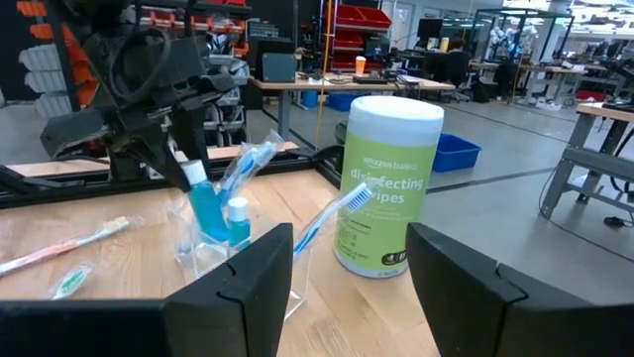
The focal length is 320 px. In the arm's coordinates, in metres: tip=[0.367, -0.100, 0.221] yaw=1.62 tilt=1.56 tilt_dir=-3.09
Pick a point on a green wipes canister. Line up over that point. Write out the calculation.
Green wipes canister: at (384, 188)
Going straight down, the gripper lands: below the picture
Offset right in the picture ~ 0.066 m
Offset up in the picture ~ 0.231 m
Picture right, in the arm's axes = (cos(yaw), sin(yaw)) = (cos(1.62), sin(1.62)) = (-0.049, 0.999)
Picture up, in the arm's axes = (-sin(yaw), cos(yaw)) = (-0.999, -0.049)
Move = offset right * picture right + offset up * picture up = 0.066 * (-0.049, 0.999) + 0.231 * (-0.999, -0.049) = (-0.234, 0.055) m
New position = tip + move = (0.367, -0.100) + (-0.234, 0.055) = (0.133, -0.045) m
Distance to move = sqrt((-0.234)**2 + 0.055**2) = 0.240 m
Already lined up (within 0.02 m)? 0.240 >= 0.02, so no
